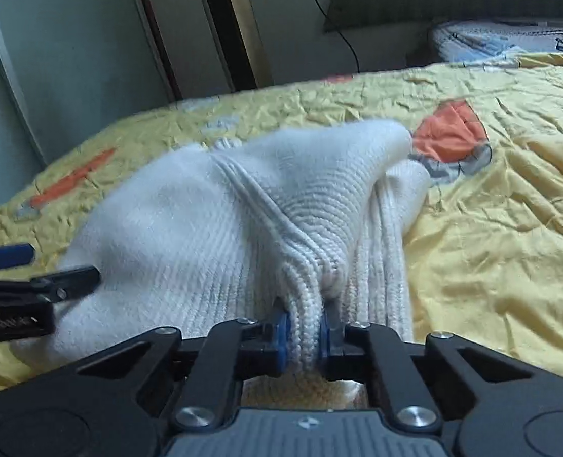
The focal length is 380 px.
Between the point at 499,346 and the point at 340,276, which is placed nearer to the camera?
the point at 340,276

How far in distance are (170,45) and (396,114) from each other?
1388 mm

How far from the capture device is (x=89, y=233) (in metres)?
0.25

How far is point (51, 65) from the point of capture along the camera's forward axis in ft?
3.17

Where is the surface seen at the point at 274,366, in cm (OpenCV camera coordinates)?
(-0.2, 3.4, 9.0)

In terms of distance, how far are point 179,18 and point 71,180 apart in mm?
1153

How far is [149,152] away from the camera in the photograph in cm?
56.2

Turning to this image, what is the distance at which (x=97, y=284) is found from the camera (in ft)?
0.69

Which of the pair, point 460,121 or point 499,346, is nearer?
point 499,346

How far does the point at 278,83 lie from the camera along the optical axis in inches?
54.72

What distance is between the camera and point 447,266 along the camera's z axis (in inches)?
8.73

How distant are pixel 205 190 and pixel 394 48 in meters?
1.24

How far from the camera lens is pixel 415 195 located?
0.24 m

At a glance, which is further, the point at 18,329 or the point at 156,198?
the point at 156,198

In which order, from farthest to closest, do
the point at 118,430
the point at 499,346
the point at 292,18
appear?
the point at 292,18 > the point at 499,346 > the point at 118,430

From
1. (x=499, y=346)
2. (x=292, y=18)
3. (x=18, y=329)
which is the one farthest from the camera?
(x=292, y=18)

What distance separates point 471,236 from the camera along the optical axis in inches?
9.23

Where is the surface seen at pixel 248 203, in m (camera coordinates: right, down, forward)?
(-0.020, -0.015, 0.228)

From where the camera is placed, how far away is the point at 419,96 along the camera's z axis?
1.590ft

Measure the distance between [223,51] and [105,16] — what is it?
62.6cm

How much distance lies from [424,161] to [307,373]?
0.856 ft

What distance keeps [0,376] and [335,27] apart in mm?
1386

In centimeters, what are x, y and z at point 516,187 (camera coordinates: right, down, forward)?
(18.5, -3.1, 25.6)
